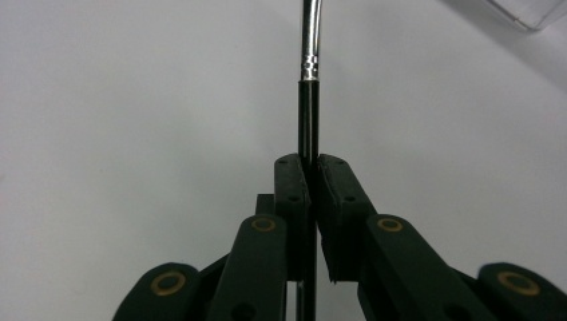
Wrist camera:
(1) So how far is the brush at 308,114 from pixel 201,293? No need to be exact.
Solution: Around 5 cm, point to point.
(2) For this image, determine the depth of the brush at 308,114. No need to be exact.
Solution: Close to 9 cm.
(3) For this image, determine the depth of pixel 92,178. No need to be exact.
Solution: Depth: 15 cm.
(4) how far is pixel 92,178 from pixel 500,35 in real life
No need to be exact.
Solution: Best guess: 22 cm.
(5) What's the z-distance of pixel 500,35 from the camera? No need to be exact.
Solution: I'd estimate 15 cm.
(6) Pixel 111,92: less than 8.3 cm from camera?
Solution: No
